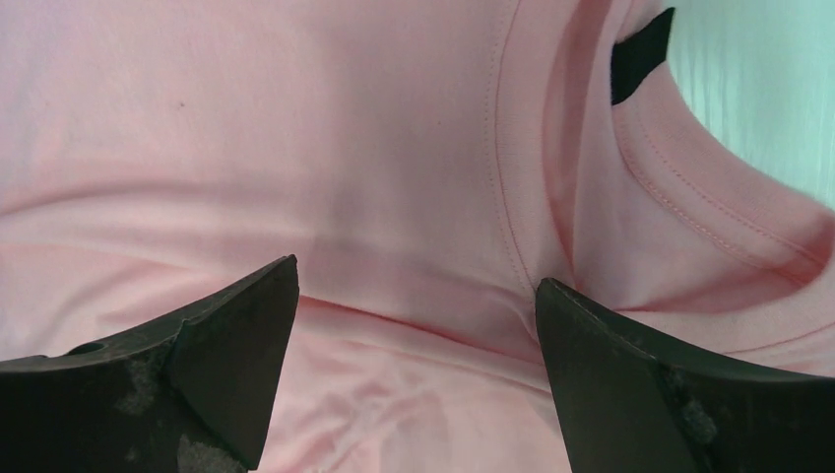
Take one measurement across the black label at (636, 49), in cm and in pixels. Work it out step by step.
Real size ≈ 1.2 cm
Edges: (625, 38), (655, 67)
Size in the image = √((655 - 625)² + (67 - 38)²) = 42 px
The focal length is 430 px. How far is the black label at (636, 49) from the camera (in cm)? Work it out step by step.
Distance = focal length · real size / size in the image = 430 · 1.2 / 42 = 12.3 cm
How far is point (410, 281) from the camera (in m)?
0.16
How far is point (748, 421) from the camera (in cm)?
5.3
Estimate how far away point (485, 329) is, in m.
0.16
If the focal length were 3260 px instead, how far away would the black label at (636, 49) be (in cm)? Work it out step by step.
Distance = focal length · real size / size in the image = 3260 · 1.2 / 42 = 93.1 cm
